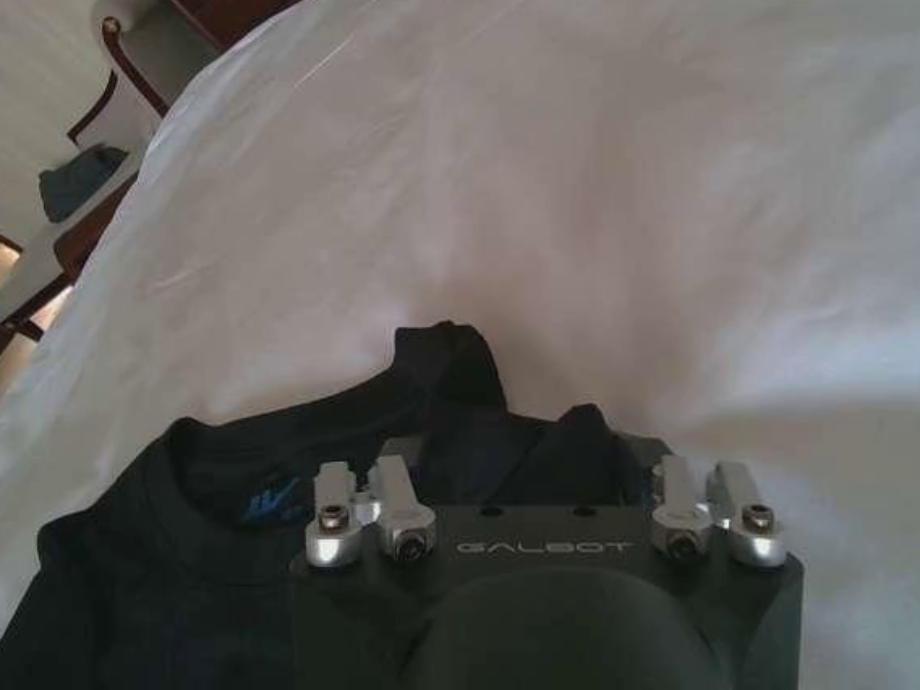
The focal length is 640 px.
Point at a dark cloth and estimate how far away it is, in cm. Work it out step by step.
Pixel: (68, 187)
Edge pixels: (42, 200), (122, 161)
Span in pixels = √((122 − 42)² + (200 − 161)²) = 89 px
Actual span ≈ 42.2 cm
Depth = focal length × actual span ÷ span in pixels = 640 × 42.2 ÷ 89 = 303.5 cm
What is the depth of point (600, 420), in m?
0.204
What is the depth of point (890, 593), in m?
0.144
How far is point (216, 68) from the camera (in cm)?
117.6
